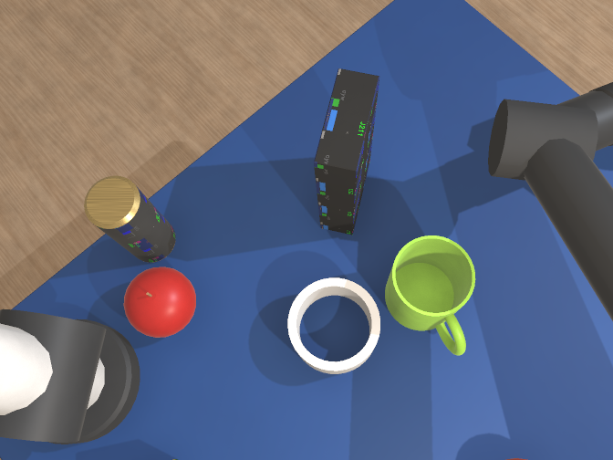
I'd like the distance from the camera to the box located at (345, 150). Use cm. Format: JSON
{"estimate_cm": 50.0}
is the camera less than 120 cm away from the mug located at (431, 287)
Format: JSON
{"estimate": true}
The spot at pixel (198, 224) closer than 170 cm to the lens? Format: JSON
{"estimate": true}
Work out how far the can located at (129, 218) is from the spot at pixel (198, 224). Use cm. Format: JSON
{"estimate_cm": 14.0}
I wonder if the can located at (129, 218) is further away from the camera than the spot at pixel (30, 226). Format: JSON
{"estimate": false}
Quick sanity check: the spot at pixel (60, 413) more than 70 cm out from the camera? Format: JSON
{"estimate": false}
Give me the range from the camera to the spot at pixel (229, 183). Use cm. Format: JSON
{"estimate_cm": 69.7}
